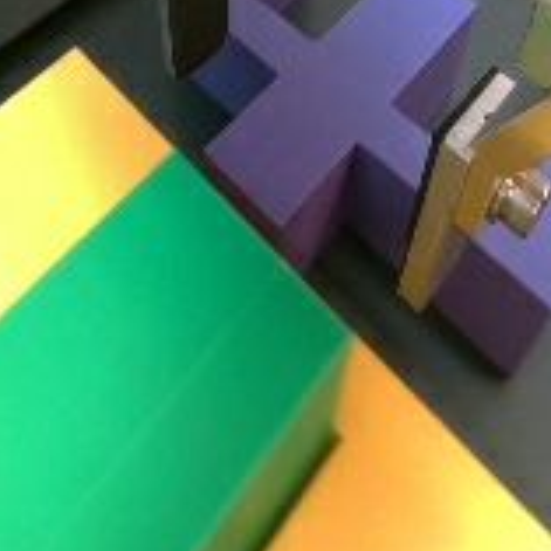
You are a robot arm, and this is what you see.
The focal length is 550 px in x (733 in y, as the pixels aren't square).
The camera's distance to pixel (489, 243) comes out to 146 millimetres.
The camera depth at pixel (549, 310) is 139 millimetres.
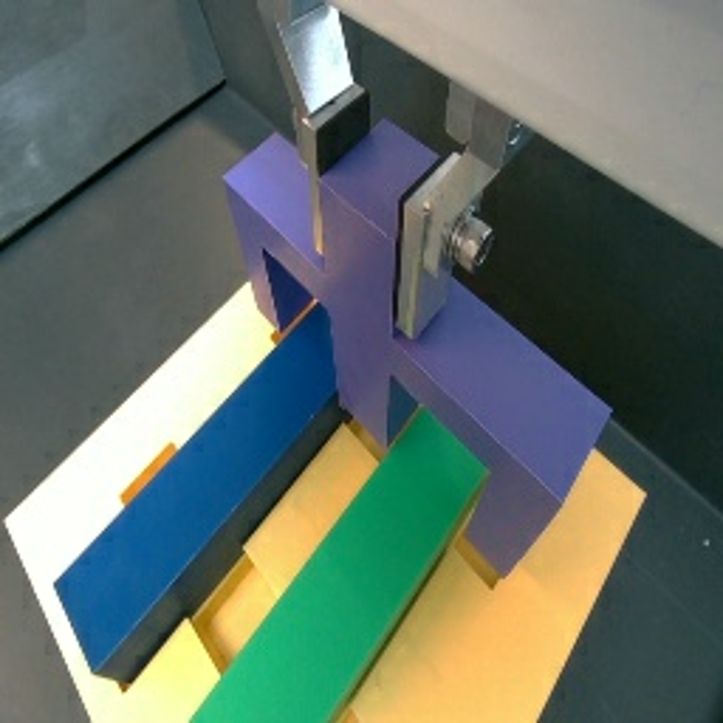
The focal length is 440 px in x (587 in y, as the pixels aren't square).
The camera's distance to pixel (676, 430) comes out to 262 millimetres.
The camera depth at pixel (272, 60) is 385 millimetres.
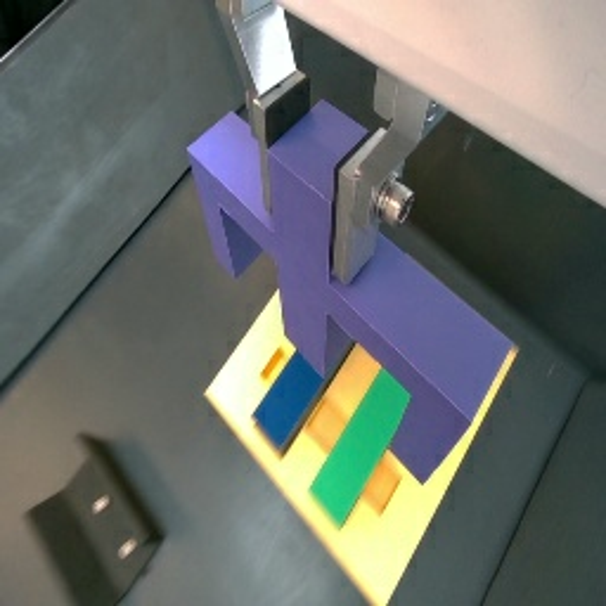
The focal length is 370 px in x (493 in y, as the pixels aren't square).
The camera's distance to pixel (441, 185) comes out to 428 millimetres.
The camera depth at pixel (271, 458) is 367 millimetres.
